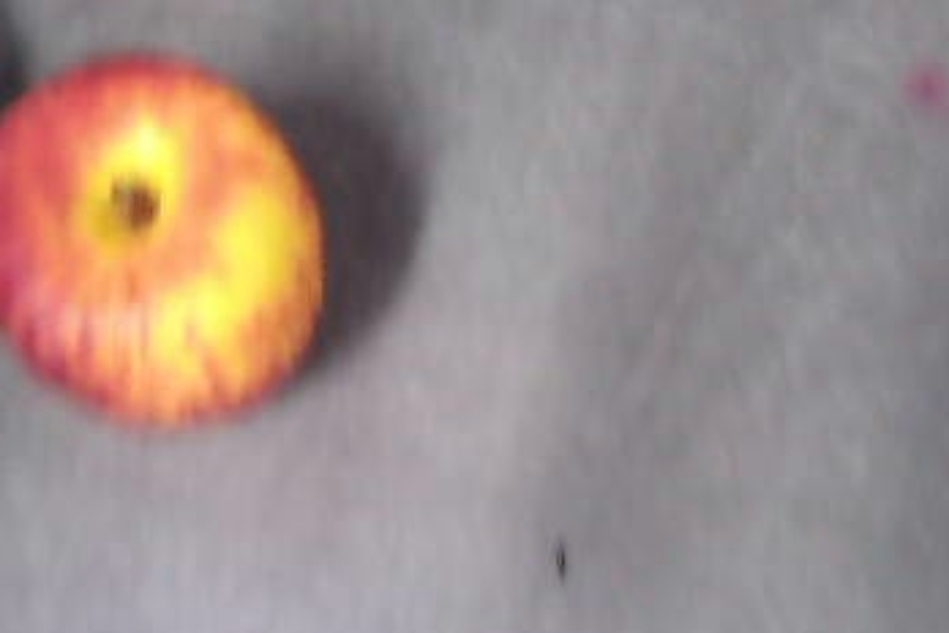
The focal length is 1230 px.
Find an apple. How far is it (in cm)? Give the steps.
Pixel: (145, 252)
Edges: (47, 79), (244, 407)
Size in the image = √((244 − 47)² + (407 − 79)²) = 383 px
Actual size ≈ 7.6 cm
Distance = focal length × actual size ÷ size in the image = 1230 × 7.6 ÷ 383 = 24.4 cm
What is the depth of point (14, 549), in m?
0.297
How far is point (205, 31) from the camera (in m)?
0.308
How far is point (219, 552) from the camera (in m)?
0.289
